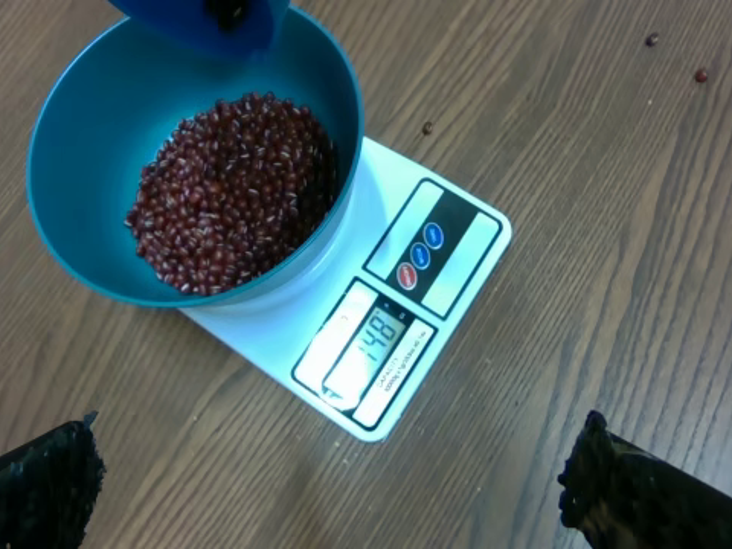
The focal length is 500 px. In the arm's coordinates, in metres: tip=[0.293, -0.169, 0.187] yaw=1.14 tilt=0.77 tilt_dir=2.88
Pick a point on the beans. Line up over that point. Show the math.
Beans: pixel (232, 191)
Going straight down, the gripper lands at: (395, 439)
Offset right in the picture ~ -0.082 m
Offset up in the picture ~ 0.128 m
Picture right, in the arm's axes = (cos(yaw), sin(yaw)) = (cos(1.14), sin(1.14)) = (0.418, 0.909)
Picture up, in the arm's axes = (-sin(yaw), cos(yaw)) = (-0.909, 0.418)
Move = offset right * picture right + offset up * picture up = -0.082 * (0.418, 0.909) + 0.128 * (-0.909, 0.418) = (-0.151, -0.021) m
New position = tip + move = (0.293, -0.169) + (-0.151, -0.021) = (0.142, -0.190) m
Distance to move = sqrt((-0.151)**2 + (-0.021)**2) = 0.152 m
Lined up to begin with (within 0.02 m)? 0.152 >= 0.02, so no
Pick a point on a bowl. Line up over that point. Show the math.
Bowl: pixel (81, 168)
Going straight down, the gripper lands at: (395, 439)
Offset right in the picture ~ -0.163 m
Offset up in the picture ~ 0.139 m
Picture right, in the arm's axes = (cos(yaw), sin(yaw)) = (cos(1.14), sin(1.14)) = (0.418, 0.909)
Picture up, in the arm's axes = (-sin(yaw), cos(yaw)) = (-0.909, 0.418)
Move = offset right * picture right + offset up * picture up = -0.163 * (0.418, 0.909) + 0.139 * (-0.909, 0.418) = (-0.194, -0.090) m
New position = tip + move = (0.293, -0.169) + (-0.194, -0.090) = (0.099, -0.259) m
Distance to move = sqrt((-0.194)**2 + (-0.090)**2) = 0.214 m
Lined up to begin with (within 0.02 m)? 0.214 >= 0.02, so no
